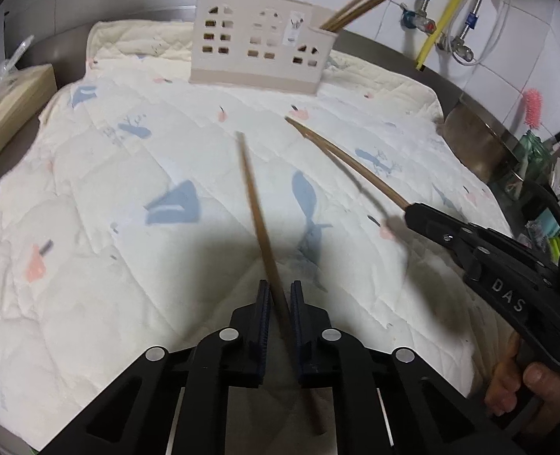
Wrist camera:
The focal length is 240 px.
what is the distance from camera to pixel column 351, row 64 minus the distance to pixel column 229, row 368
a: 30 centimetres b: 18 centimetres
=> a: 30 centimetres
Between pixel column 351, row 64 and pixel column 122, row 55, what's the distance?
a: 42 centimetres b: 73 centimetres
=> a: 42 centimetres
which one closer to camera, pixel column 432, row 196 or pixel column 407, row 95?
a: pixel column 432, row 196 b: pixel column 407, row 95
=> a: pixel column 432, row 196
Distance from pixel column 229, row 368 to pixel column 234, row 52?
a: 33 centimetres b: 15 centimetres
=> a: 33 centimetres
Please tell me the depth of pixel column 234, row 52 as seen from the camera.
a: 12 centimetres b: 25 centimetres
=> b: 25 centimetres
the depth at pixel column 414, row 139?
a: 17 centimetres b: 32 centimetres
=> b: 32 centimetres
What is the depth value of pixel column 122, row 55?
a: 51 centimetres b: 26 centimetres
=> b: 26 centimetres
